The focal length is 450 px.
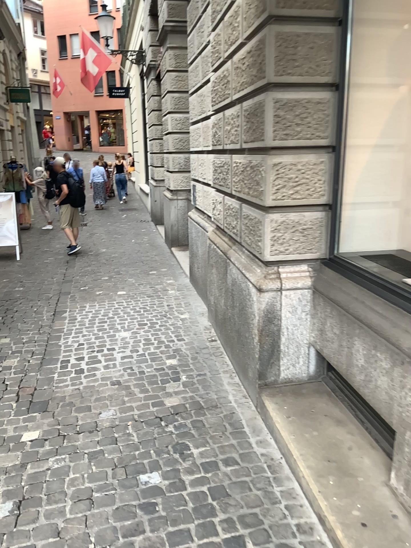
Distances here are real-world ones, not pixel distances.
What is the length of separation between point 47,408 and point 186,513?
1.34 m

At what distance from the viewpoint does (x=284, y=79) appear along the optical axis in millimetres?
2430

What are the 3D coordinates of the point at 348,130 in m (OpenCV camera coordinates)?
(0.82, -0.78, 2.58)

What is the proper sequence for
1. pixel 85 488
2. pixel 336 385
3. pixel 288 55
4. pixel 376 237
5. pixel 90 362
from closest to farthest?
1. pixel 85 488
2. pixel 288 55
3. pixel 336 385
4. pixel 376 237
5. pixel 90 362

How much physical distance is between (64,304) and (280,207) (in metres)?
3.05

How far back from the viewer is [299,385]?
2740mm

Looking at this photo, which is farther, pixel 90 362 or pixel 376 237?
pixel 90 362

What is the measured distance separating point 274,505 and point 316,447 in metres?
0.35

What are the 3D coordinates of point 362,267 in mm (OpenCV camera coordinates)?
(822, -2, 2379)

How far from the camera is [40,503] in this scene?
204 centimetres

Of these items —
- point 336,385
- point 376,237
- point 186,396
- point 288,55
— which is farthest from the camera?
point 186,396

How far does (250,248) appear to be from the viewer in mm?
2939

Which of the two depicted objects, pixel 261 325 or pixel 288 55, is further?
pixel 261 325

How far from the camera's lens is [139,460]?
2.33m

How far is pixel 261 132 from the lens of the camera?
2.66 m

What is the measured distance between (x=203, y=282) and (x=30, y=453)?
244 centimetres

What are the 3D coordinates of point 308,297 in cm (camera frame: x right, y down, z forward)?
(60, 17, 264)

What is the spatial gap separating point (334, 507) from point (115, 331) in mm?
2696

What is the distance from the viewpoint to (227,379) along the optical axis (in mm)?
3234

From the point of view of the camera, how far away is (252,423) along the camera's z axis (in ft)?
8.60

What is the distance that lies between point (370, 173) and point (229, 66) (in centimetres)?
120

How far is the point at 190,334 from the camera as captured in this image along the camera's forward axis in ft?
13.3
